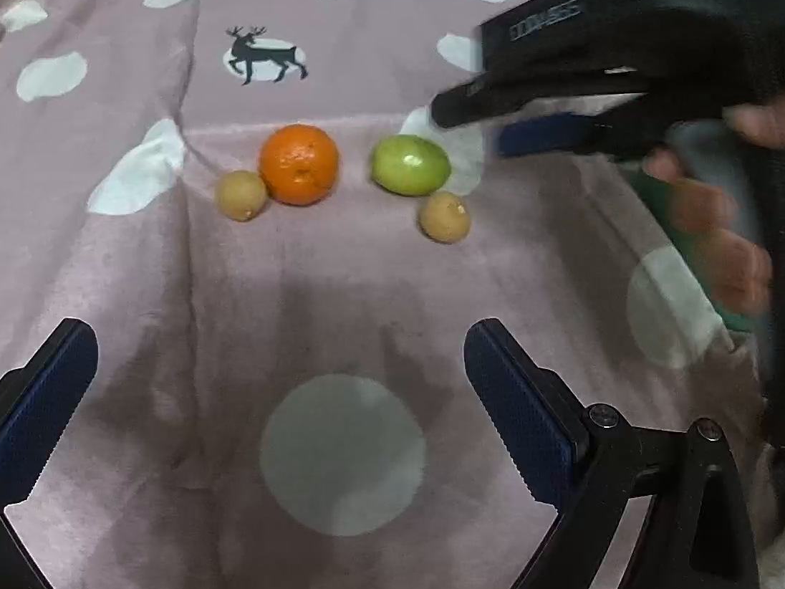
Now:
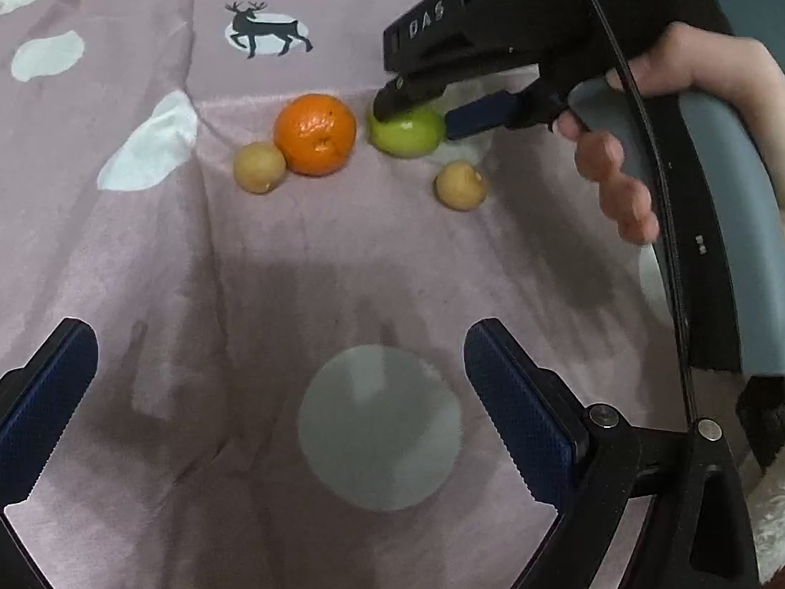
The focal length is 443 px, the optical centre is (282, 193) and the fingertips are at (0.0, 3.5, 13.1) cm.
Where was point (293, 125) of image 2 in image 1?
[275, 155]
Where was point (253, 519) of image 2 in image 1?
[207, 533]
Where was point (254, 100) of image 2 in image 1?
[241, 128]
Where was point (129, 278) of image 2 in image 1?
[109, 296]
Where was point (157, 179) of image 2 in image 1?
[141, 204]
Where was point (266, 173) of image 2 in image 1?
[246, 201]
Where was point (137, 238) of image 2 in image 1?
[119, 260]
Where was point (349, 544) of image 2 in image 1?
[302, 564]
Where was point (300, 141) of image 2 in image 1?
[281, 172]
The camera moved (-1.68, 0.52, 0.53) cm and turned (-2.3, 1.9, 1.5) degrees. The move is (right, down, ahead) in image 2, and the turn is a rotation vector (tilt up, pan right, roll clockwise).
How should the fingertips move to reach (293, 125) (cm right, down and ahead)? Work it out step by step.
Same point in image 1: (275, 155)
Lens distortion: small
Without the rotation = (275, 155) rotated by (2.3, -1.9, -1.5) degrees = (259, 137)
Parallax in x = 259 - 293 = -34 px
Pixels from centre = 259 - 282 = -23 px
Depth = (focal length * move right - pixels from centre * move ahead) / parallax = (443 * (-1.68) - (-23) * 0.53) / (-34) = (-744.24 - (-12.19)) / (-34) = -732.05 / (-34) = 21.5 cm
Right of the camera = (x - centre x) * depth / focal length = (293 - 282) * 21.5 / 443 = 0.5 cm
Down from the camera = (y - centre y) * depth / focal length = (125 - 193) * 21.5 / 443 = -3.3 cm
Offset = (right, down, depth) - fingertips = (0.5, -3.3, 21.5) - (0.0, 3.5, 13.1) = (0.5, -6.8, 8.4) cm
Is that point where the fingertips would close? no
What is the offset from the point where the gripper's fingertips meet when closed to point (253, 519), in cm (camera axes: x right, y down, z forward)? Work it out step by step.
Same point in image 1: (207, 533)
Lens distortion: too large to triangulate
Estimated depth ≈ 11.5 cm
Right of the camera ≈ -0.9 cm
Down from the camera ≈ 10.6 cm
Offset = (right, down, depth) - fingertips = (-0.9, 10.6, 11.5) - (0.0, 3.5, 13.1) = (-0.9, 7.1, -1.6) cm
Is that point where the fingertips would close? no
